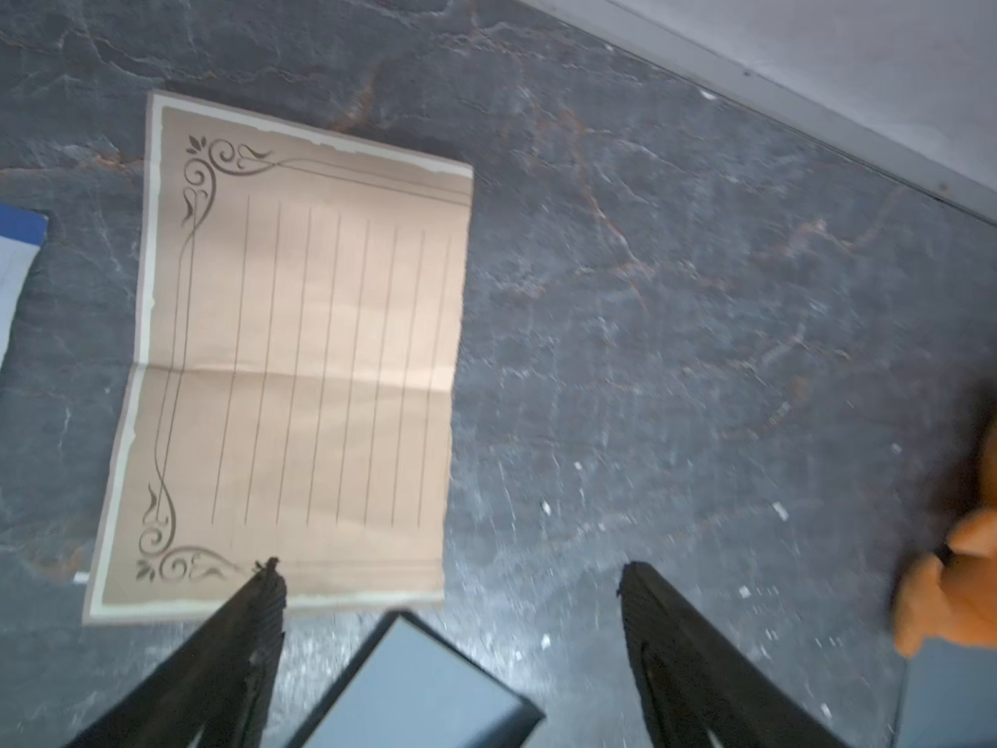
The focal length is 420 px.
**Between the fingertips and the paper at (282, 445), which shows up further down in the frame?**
The fingertips

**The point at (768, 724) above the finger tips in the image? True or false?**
False

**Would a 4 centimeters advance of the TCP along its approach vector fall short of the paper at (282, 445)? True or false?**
True

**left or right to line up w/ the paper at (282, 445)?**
Left

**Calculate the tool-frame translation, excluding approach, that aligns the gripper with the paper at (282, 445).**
7.1 centimeters to the left / 2.1 centimeters down

